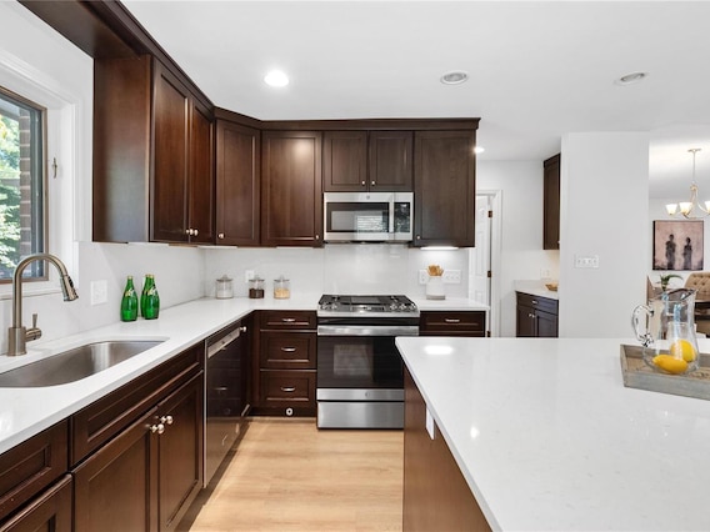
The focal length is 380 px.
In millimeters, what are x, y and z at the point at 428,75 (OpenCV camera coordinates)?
(442, -1152, 2299)

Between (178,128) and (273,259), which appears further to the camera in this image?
(273,259)

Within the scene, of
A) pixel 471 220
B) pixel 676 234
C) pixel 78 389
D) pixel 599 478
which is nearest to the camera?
pixel 599 478

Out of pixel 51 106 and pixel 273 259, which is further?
pixel 273 259

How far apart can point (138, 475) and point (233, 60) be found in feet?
6.78

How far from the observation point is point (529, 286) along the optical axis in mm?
4295

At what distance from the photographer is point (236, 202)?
3.01 metres

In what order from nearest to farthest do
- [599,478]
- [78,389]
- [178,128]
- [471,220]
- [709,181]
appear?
[599,478] → [78,389] → [178,128] → [471,220] → [709,181]

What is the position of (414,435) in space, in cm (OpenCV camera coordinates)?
(22, 62, 140)

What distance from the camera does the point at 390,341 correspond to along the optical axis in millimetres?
2808

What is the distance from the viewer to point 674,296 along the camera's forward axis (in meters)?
1.19

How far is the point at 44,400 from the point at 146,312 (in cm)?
130

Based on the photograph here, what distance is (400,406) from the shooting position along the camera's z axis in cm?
281

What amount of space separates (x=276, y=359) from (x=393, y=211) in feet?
4.82

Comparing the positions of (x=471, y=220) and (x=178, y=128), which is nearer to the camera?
(x=178, y=128)

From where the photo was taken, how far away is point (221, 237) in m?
2.91

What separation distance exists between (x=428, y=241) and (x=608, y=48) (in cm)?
166

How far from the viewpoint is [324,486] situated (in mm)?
2153

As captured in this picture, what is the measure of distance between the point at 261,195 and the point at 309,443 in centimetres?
193

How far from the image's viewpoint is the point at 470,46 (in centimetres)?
198

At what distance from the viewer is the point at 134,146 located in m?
1.99

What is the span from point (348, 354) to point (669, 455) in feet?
7.31

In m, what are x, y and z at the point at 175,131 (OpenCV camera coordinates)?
(-1.06, -0.80, 2.27)
